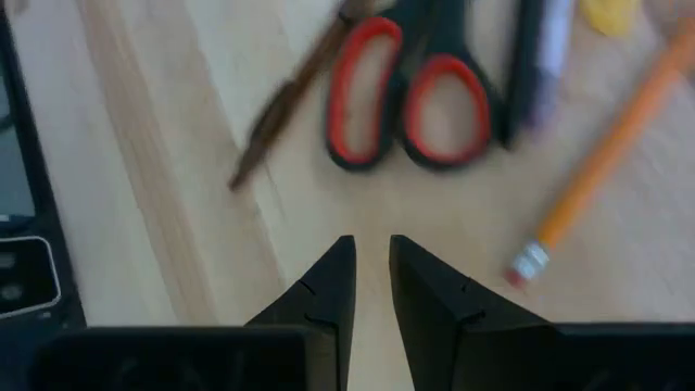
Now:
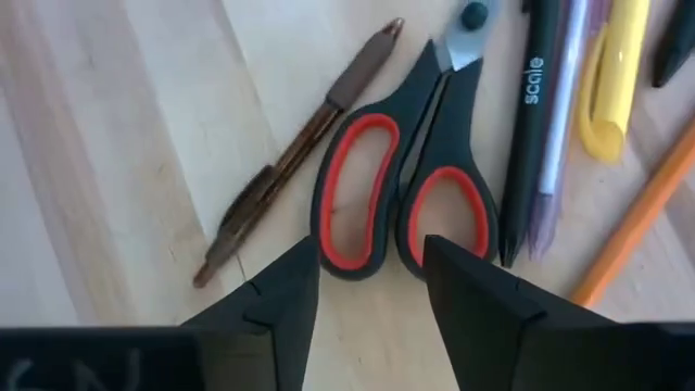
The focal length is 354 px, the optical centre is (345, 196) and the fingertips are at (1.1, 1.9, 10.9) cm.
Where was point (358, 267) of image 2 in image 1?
[368, 161]
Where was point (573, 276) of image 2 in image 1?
[578, 155]
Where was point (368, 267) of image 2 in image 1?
[377, 159]
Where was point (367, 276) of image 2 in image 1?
[376, 165]
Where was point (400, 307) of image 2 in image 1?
[406, 191]
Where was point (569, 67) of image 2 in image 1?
out of view
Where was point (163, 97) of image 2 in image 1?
[204, 39]
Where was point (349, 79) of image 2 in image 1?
out of view
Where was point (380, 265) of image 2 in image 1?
[387, 155]
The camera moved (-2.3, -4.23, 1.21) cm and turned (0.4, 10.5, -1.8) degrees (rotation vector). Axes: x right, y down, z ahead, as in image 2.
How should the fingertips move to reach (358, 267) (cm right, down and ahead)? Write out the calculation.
Same point in image 1: (368, 161)
Lens distortion: small
Without the rotation = (368, 161) rotated by (-0.4, -10.5, 1.8) degrees = (304, 163)
Shift in y = 163 − 267 = -104 px
Pixels from centre = 163 − 196 = -33 px
Depth = (focal length × move down − pixels from centre × move ahead) ÷ shift = (354 × (-4.23) − (-33) × 1.21) ÷ (-104) = (-1497.42 − (-39.93)) ÷ (-104) = -1457.49 ÷ (-104) = 14.0 cm
Right of the camera = (x − centre x) × depth ÷ focal length = (358 − 345) × 14.0 ÷ 354 = 0.5 cm
Down from the camera = (y − centre y) × depth ÷ focal length = (267 − 196) × 14.0 ÷ 354 = 2.8 cm
From the fingertips = (right, down, depth) − fingertips = (0.5, 2.8, 14.0) − (1.1, 1.9, 10.9) = (-0.6, 0.9, 3.1) cm
Would closing now pinch that exact spot? no
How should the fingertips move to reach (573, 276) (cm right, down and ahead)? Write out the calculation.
Same point in image 1: (578, 155)
Lens distortion: small
Without the rotation = (578, 155) rotated by (-0.4, -10.5, 1.8) degrees = (495, 167)
Shift in y = 167 − 276 = -109 px
Pixels from centre = 167 − 196 = -29 px
Depth = (focal length × move down − pixels from centre × move ahead) ÷ shift = (354 × (-4.23) − (-29) × 1.21) ÷ (-109) = (-1497.42 − (-35.09)) ÷ (-109) = -1462.33 ÷ (-109) = 13.4 cm
Right of the camera ≈ 8.8 cm
Down from the camera ≈ 3.1 cm
From the fingertips = (right, down, depth) − fingertips = (8.8, 3.1, 13.4) − (1.1, 1.9, 10.9) = (7.7, 1.2, 2.5) cm
Would closing now pinch that exact spot? no
